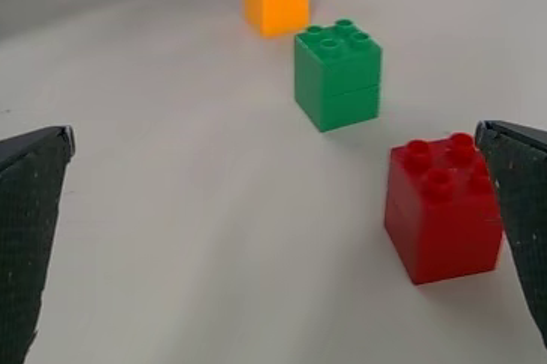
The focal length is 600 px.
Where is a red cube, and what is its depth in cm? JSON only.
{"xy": [442, 217], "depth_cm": 18.9}
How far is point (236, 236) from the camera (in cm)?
22.9
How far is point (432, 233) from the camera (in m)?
0.192
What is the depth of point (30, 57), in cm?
35.7
